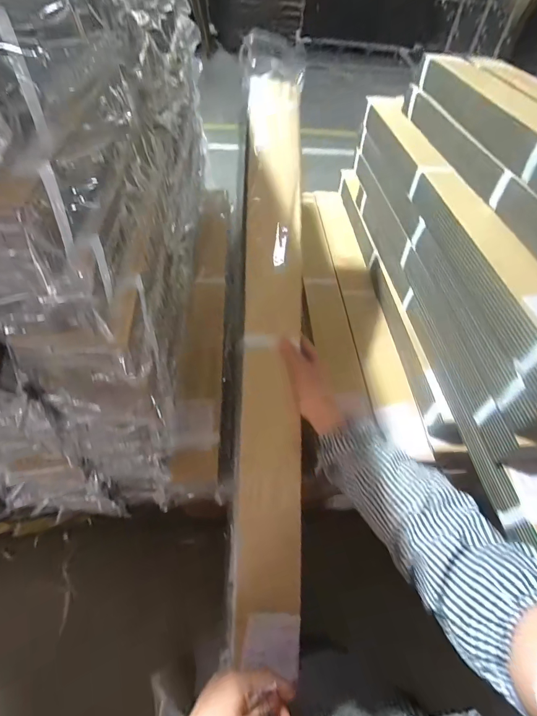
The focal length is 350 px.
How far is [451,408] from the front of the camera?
631 millimetres

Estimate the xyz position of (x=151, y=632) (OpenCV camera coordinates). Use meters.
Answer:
(-0.443, 1.038, 1.324)

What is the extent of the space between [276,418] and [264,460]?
64mm

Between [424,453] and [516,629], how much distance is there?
0.417m

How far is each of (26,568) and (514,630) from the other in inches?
61.06

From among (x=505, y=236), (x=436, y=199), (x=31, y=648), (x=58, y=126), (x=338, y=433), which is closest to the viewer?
(x=58, y=126)

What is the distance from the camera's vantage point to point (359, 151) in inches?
42.19

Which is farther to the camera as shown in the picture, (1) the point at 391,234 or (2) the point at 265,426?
(1) the point at 391,234

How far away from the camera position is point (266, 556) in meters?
0.484

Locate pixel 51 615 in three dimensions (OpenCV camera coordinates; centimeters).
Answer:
(-77.9, 92.6, 125.9)

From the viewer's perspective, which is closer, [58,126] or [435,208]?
[58,126]

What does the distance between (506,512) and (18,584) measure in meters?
1.563

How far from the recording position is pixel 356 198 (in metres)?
1.090

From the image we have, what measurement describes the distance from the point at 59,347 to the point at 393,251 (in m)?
0.767

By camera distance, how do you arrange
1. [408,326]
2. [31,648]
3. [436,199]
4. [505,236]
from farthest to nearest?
1. [31,648]
2. [408,326]
3. [436,199]
4. [505,236]

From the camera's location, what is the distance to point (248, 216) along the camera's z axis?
640mm

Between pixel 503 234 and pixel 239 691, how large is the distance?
2.380ft

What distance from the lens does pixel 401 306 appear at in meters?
0.812

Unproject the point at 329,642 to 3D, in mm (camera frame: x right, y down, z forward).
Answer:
(138, 646, 793)

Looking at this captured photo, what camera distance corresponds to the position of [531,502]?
49.9 centimetres

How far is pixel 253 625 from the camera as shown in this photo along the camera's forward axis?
473 millimetres

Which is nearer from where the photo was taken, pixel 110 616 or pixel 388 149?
pixel 388 149

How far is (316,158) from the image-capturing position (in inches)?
50.47
